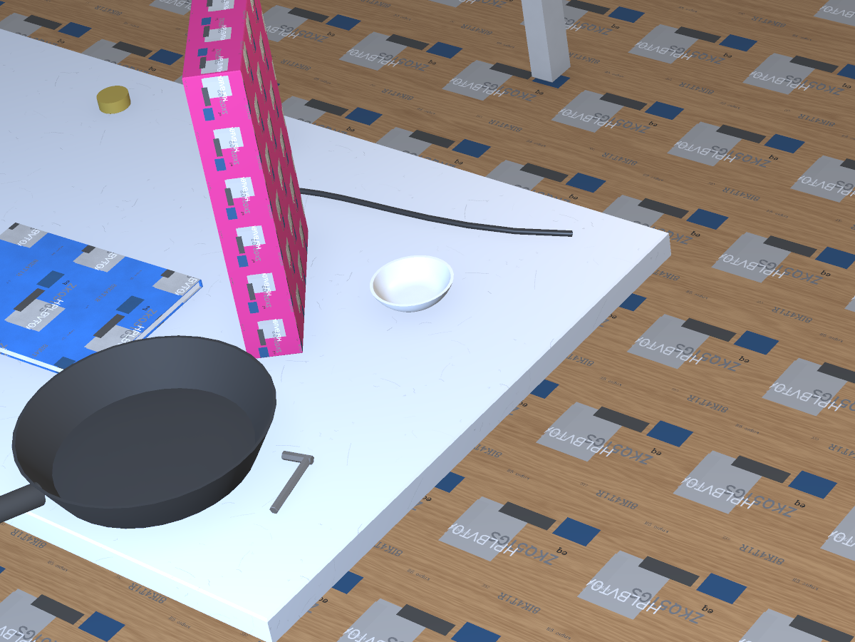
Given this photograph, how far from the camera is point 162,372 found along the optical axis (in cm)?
240.2

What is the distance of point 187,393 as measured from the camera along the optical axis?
7.851 feet

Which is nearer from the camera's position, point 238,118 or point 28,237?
point 238,118

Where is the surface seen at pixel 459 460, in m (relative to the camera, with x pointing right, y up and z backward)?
(0.029, -0.124, -2.308)

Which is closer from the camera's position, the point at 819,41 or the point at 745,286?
the point at 745,286

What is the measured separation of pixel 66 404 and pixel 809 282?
1442 millimetres

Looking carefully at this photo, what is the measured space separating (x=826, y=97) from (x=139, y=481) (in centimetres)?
186.5

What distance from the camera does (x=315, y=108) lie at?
407.4 centimetres

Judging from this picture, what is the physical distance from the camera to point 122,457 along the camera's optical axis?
2331 millimetres

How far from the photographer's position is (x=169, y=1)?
173.86 inches

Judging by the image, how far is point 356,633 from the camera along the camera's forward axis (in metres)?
3.111

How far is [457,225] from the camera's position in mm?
2548

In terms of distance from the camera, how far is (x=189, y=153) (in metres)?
2.729

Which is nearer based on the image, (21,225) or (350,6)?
(21,225)

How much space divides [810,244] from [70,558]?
1112 millimetres

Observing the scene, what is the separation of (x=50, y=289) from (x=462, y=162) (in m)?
1.423

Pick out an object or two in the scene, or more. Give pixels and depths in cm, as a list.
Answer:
- bowl (412, 282): 248.0 cm
- book (78, 298): 253.0 cm

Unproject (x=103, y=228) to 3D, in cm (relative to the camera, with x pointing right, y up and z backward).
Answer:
(-33.1, 9.4, -263.9)
